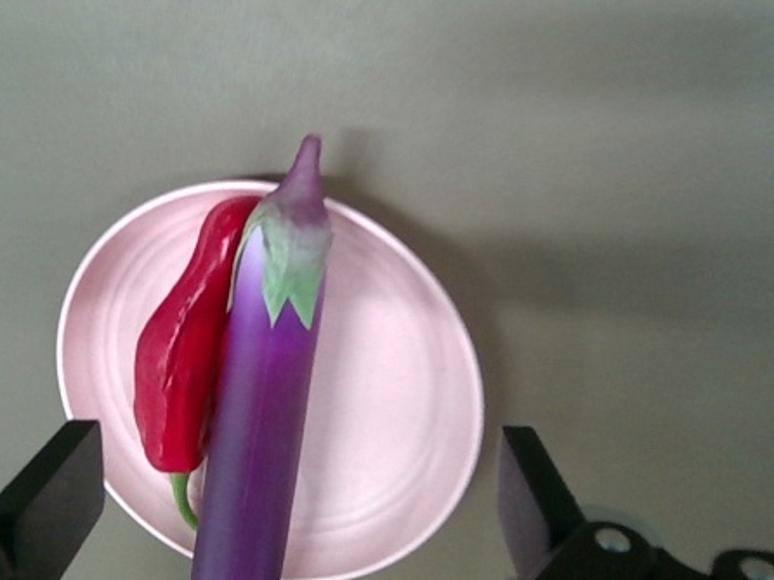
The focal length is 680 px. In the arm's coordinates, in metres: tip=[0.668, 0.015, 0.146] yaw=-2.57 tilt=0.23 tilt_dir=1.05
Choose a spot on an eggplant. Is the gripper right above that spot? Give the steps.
Eggplant: at (261, 395)
Going straight down, the gripper lands at: (383, 291)
Error right in the picture ~ -0.040 m
Error up in the picture ~ -0.028 m
Picture right, in the arm's axes = (cos(yaw), sin(yaw)) = (cos(-2.57), sin(-2.57)) = (-0.841, -0.541)
Picture up, in the arm's axes = (-sin(yaw), cos(yaw)) = (0.541, -0.841)
Move = error right * picture right + error up * picture up = -0.040 * (-0.841, -0.541) + (-0.028) * (0.541, -0.841) = (0.018, 0.045) m
Target = tip + move = (0.668, 0.015) + (0.018, 0.045) = (0.686, 0.060) m
Length of the move = sqrt(0.018**2 + 0.045**2) = 0.048 m
Lined up (within 0.02 m)? 0.048 >= 0.02, so no
